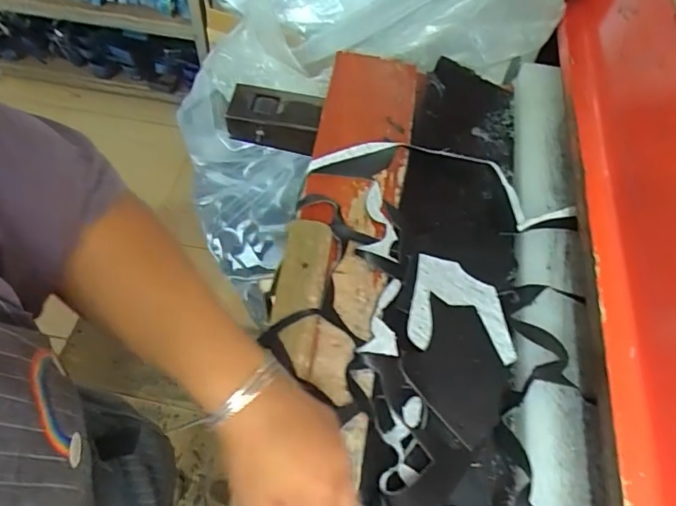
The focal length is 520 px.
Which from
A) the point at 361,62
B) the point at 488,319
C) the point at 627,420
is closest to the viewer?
the point at 627,420

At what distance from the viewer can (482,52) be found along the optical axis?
0.671 m

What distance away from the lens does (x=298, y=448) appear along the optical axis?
329 millimetres

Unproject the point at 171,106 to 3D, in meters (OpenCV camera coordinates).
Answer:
(-0.558, -0.493, 1.731)

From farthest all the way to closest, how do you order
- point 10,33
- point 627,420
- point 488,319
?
point 10,33 > point 488,319 > point 627,420

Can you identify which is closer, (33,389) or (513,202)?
(33,389)

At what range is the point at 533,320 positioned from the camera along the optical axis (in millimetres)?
499

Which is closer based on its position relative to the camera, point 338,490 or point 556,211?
point 338,490

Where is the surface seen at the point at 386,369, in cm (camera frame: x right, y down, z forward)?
(4.5, 10.9, 47.9)

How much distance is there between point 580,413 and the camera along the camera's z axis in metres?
0.454

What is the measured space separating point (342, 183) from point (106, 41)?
1297 mm

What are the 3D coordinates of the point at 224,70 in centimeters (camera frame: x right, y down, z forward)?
(-17.7, -28.6, 80.5)

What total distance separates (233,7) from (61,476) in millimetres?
1235

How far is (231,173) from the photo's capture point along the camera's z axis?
1003 mm

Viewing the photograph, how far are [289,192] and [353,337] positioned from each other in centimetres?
57.9

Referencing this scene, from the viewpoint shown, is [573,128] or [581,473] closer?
[581,473]

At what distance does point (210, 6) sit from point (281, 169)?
0.598 m

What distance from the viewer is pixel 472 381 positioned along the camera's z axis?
0.488 m

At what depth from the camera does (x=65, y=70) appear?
1666mm

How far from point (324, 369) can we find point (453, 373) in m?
0.123

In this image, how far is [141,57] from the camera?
1.585 metres

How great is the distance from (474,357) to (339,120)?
1.083 feet

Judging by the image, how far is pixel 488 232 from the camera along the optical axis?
584mm
